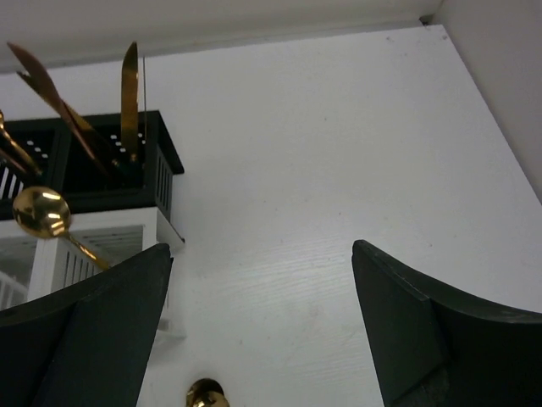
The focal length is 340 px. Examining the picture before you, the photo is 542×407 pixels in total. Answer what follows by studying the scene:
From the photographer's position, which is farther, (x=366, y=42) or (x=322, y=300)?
(x=366, y=42)

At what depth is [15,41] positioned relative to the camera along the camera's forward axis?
52.0 cm

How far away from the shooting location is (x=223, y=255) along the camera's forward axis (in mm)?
418

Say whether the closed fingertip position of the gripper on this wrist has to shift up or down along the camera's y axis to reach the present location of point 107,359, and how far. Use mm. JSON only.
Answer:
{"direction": "down", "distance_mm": 24}

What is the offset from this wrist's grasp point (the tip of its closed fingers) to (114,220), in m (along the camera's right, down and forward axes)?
(-0.135, -0.006, 0.147)

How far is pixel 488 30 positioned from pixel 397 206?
323 millimetres

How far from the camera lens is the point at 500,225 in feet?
1.463

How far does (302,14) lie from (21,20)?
43.7cm

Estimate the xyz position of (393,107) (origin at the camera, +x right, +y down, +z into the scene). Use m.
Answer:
(0.187, -0.153, 0.517)

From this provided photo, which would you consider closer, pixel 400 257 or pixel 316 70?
pixel 400 257

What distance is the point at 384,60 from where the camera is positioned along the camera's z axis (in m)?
0.555

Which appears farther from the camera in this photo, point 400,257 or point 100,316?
point 400,257

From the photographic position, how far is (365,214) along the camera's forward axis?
446 millimetres

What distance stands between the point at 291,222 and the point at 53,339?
37.5cm

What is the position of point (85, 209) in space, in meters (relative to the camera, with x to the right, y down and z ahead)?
(-0.169, 0.003, 0.300)

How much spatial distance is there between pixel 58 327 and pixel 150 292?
0.052 metres

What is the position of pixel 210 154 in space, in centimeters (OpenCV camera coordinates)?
(-8.8, -7.2, 47.4)

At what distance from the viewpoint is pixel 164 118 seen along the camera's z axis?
496 millimetres

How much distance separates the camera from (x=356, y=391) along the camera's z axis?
0.364m

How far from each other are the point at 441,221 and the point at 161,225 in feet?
1.165

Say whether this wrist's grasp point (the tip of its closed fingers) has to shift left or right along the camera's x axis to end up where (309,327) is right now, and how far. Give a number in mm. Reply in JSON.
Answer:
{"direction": "right", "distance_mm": 48}

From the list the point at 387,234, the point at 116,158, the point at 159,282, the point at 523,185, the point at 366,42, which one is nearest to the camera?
the point at 159,282

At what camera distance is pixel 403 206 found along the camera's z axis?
17.80 inches

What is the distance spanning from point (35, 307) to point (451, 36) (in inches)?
27.78

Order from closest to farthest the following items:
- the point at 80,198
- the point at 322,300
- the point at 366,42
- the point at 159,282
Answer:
the point at 159,282
the point at 80,198
the point at 322,300
the point at 366,42

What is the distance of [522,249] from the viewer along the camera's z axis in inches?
17.07

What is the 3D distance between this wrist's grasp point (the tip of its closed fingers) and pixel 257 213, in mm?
293
